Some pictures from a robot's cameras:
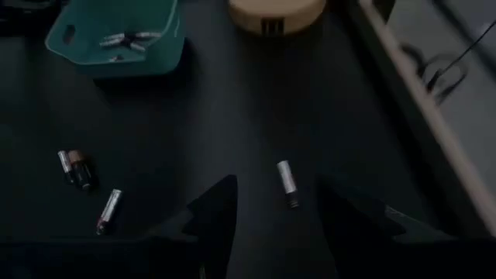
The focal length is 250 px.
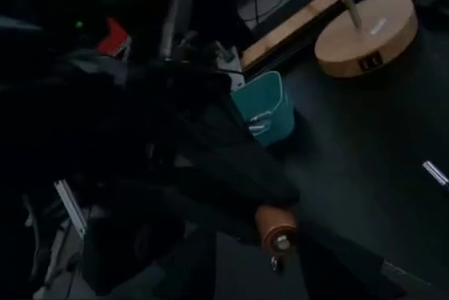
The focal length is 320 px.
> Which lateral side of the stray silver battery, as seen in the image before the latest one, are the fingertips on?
Right.
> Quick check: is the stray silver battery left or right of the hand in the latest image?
Right.
